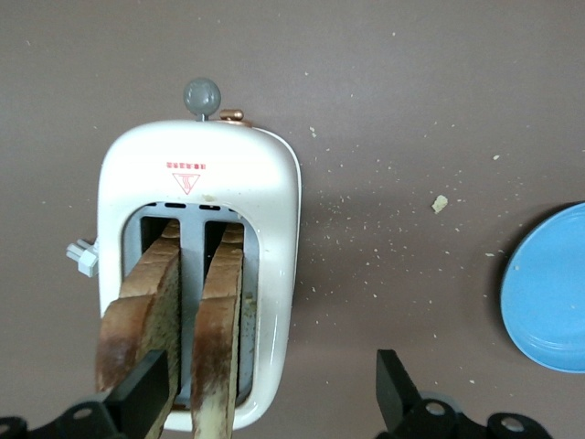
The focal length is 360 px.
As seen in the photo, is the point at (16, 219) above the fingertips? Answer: Yes.
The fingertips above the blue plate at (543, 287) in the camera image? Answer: No.
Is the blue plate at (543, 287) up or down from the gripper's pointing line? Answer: Move down.
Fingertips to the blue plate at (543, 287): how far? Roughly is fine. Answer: About 37 cm straight-line.
